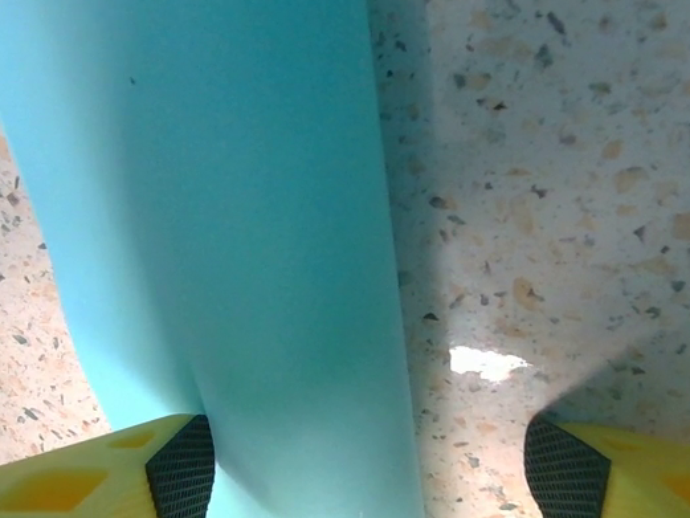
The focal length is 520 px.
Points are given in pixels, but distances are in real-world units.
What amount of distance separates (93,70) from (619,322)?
3.71 inches

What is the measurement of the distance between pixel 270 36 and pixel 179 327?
0.195 feet

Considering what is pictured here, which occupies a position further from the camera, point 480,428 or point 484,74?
point 480,428

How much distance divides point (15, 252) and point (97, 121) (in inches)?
1.94

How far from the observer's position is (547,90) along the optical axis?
0.219 feet

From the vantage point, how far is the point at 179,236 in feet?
0.309

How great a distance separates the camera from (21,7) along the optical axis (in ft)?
0.297

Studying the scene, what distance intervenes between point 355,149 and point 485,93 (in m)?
0.020

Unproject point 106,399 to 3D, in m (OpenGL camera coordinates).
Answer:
(-0.058, -0.034, -0.129)

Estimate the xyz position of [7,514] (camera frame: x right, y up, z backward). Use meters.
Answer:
(-0.039, -0.029, -0.062)

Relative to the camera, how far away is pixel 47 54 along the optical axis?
92 millimetres

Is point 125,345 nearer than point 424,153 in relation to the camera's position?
No

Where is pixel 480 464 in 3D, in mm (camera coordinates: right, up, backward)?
(25, -39, -97)

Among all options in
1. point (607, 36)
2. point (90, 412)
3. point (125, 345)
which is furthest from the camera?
point (90, 412)

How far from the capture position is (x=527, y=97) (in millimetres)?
68

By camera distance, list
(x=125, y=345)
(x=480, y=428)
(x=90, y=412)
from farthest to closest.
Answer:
(x=90, y=412) > (x=125, y=345) > (x=480, y=428)

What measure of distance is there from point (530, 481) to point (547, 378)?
2.4 centimetres

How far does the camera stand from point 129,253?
0.337 ft

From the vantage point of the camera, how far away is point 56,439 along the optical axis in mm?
149

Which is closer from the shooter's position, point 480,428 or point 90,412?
point 480,428

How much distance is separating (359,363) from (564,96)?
53mm

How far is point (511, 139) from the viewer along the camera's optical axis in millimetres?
71

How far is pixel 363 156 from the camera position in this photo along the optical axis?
2.99 inches
